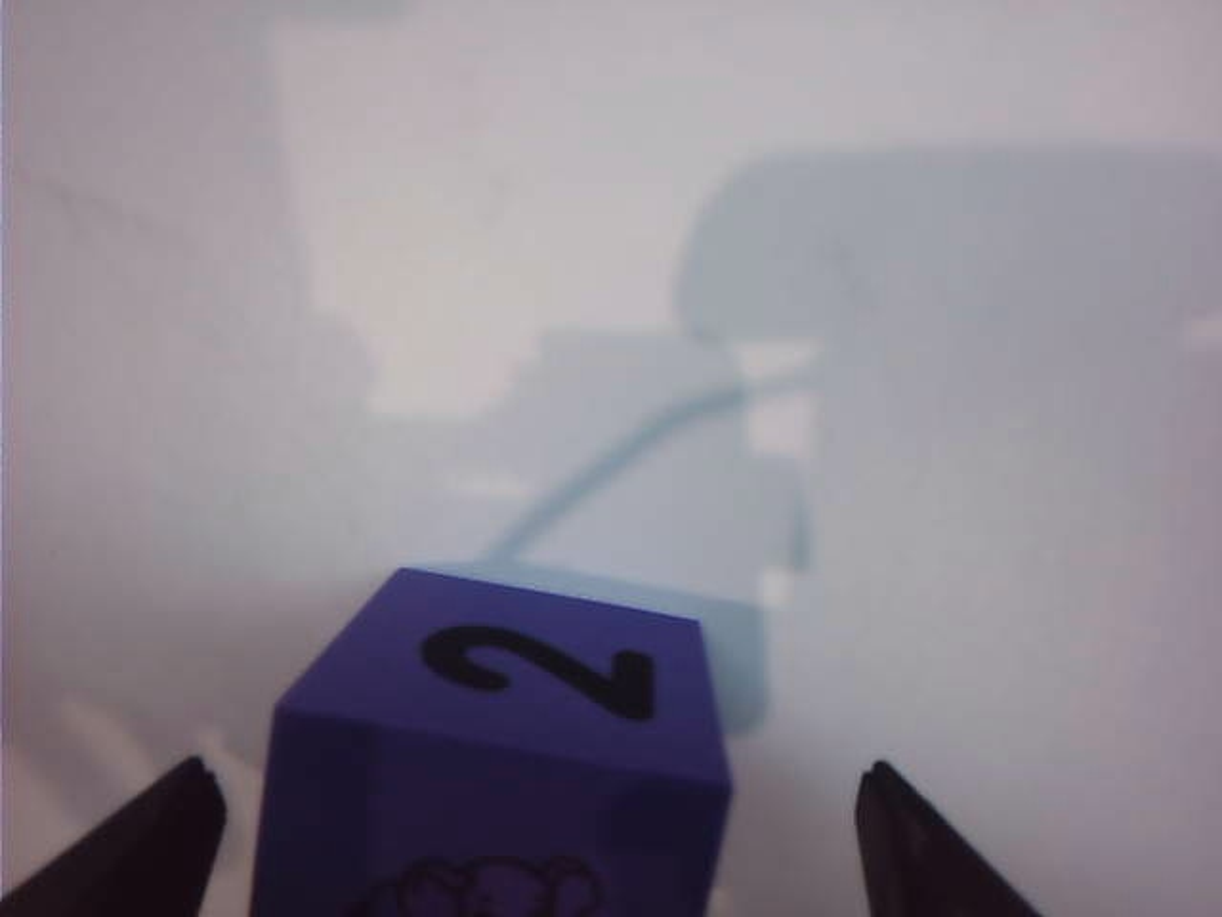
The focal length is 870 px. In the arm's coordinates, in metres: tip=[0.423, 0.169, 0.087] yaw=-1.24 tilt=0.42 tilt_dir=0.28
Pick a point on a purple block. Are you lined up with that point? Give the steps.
Purple block: pixel (499, 765)
Spot straight below the gripper: (540, 793)
Gap right in the image ≈ -0.005 m
Gap up in the image ≈ 0.003 m
Image right, in the arm's axes = (cos(yaw), sin(yaw)) = (cos(-1.24), sin(-1.24)) = (0.325, -0.946)
Image up, in the arm's axes = (-sin(yaw), cos(yaw)) = (0.946, 0.325)
Move = gap right · image right + gap up · image up = -0.005 · (0.325, -0.946) + 0.003 · (0.946, 0.325) = (0.001, 0.006) m
New position = tip + move = (0.423, 0.169) + (0.001, 0.006) = (0.424, 0.175) m
Distance to move = √(0.001² + 0.006²) = 0.006 m
Lined up (within 0.02 m)? 0.006 < 0.02, so yes
